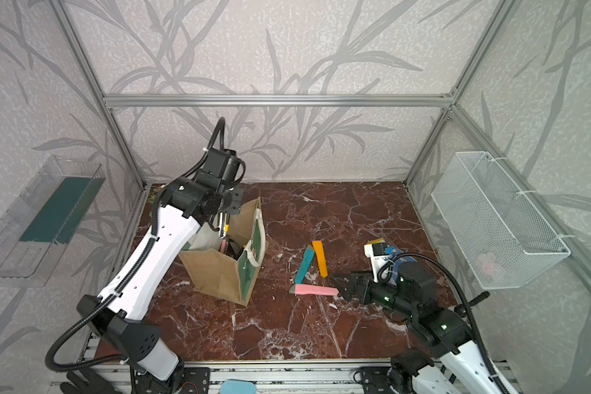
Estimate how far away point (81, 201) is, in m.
0.682
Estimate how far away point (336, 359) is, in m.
0.798
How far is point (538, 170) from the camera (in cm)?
69.5
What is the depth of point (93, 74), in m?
0.885
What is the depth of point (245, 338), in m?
0.826
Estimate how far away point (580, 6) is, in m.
0.604
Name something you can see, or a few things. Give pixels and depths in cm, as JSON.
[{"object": "pink utility knife lying crosswise", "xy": [296, 288], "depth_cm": 90.7}, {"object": "white wire mesh basket", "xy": [517, 249], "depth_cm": 60.8}]
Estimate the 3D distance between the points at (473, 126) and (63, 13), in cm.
123.1
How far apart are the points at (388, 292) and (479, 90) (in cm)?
72.4
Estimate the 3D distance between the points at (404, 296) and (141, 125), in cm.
100.9
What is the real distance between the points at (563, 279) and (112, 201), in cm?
134.0
